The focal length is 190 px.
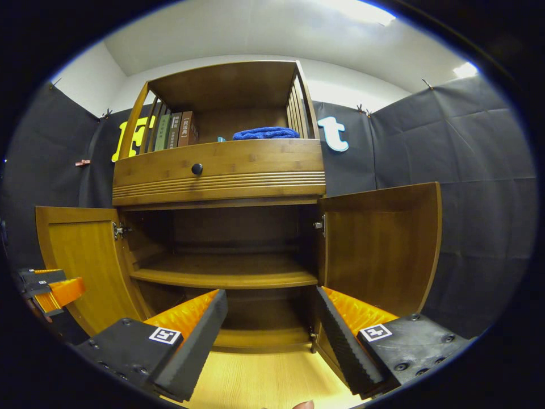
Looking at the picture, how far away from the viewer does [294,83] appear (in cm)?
53.9

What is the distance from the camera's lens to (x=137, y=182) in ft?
1.110

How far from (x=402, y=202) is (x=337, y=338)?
6.74 inches

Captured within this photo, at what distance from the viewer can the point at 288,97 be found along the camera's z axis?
0.683 meters

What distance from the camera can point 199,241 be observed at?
2.425 feet

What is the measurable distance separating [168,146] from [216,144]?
333 mm

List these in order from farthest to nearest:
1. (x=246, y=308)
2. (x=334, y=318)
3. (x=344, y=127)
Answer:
(x=344, y=127), (x=246, y=308), (x=334, y=318)

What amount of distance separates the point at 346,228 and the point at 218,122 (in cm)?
76.0

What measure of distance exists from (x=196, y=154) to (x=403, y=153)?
1096mm

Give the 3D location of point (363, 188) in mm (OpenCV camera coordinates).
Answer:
(574, -115, 1048)

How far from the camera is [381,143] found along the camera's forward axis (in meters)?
1.030

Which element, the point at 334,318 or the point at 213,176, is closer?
the point at 334,318

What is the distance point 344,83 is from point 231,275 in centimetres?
171.8

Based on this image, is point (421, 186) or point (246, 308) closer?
point (421, 186)

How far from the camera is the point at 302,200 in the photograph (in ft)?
1.323

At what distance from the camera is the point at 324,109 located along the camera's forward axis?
1.059 metres

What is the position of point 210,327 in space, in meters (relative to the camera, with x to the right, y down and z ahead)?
(-0.042, 0.094, 0.091)

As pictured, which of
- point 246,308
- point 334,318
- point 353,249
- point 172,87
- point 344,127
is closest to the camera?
point 334,318

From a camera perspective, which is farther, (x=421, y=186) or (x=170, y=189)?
(x=170, y=189)

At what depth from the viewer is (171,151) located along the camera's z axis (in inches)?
13.87

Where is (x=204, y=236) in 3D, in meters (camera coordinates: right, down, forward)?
(-0.299, 0.156, 0.744)

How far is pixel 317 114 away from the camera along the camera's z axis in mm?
1041

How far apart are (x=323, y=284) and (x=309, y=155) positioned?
34.1 cm
